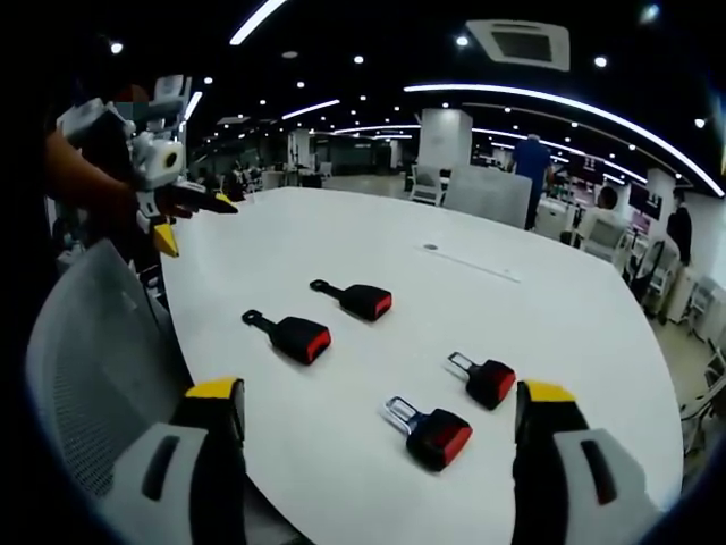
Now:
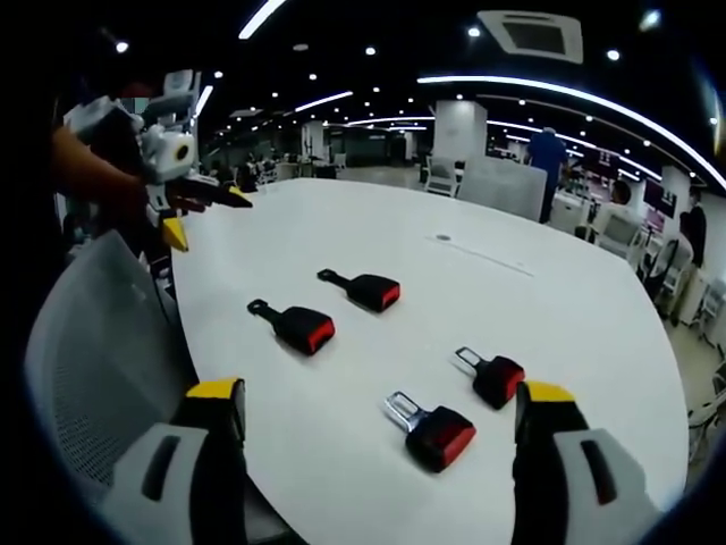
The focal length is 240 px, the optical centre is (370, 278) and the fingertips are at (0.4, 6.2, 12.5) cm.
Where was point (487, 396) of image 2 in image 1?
[480, 398]
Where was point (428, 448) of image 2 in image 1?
[429, 448]
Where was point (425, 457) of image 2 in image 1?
[426, 456]
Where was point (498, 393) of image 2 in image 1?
[491, 395]
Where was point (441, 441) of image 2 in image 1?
[441, 441]
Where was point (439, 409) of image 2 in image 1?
[436, 411]
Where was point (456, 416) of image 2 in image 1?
[454, 417]
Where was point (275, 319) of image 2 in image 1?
[270, 329]
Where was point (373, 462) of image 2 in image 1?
[373, 464]
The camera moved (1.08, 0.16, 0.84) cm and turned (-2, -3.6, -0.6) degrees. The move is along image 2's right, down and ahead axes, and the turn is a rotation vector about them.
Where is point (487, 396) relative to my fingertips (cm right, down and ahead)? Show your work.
Same point in image 1: (480, 398)
Lens distortion: too large to triangulate
Estimated depth ≈ 20.0 cm
Right of the camera ≈ 11.7 cm
Down from the camera ≈ 11.9 cm
From the fingertips = (right, down, depth) − fingertips = (11.7, 11.9, 20.0) − (0.4, 6.2, 12.5) = (11.3, 5.7, 7.5) cm
Is that point where the fingertips would close? no
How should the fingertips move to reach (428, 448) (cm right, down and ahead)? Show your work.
Same point in image 1: (429, 448)
Lens distortion: large, but it mostly cancels out here
Corrected for the turn = (429, 448) rotated by (2, 3.6, 0.6) degrees = (442, 439)
Disparity in x = 442 − 428 = 14 px
Pixels from centre = 442 − 370 = 72 px
Depth = (focal length × move right − pixels from centre × move ahead) ÷ disparity = (240 × 1.08 − 72 × 0.84) ÷ 14 = (259.2 − 60.48) ÷ 14 = 198.72 ÷ 14 = 14.2 cm
Right of the camera ≈ 4.3 cm
Down from the camera ≈ 12.6 cm
From the fingertips = (right, down, depth) − fingertips = (4.3, 12.6, 14.2) − (0.4, 6.2, 12.5) = (3.9, 6.4, 1.7) cm
Is that point where the fingertips would close? no
